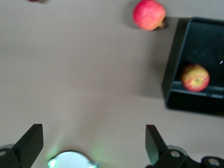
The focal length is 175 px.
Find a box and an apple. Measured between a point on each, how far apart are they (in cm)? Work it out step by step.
Box: pixel (171, 70), depth ≈ 45.4 cm
Apple: pixel (195, 77), depth ≈ 45.8 cm
Offset in the image plane ≈ 6.6 cm
Depth offset = 45.8 - 45.4 = 0.4 cm
Total distance = sqrt(offset in the image plane^2 + depth offset^2) = sqrt(6.6^2 + 0.4^2) = 6.6 cm
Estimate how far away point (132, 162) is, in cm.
67.7
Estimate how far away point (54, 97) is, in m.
0.60
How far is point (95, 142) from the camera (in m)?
0.66
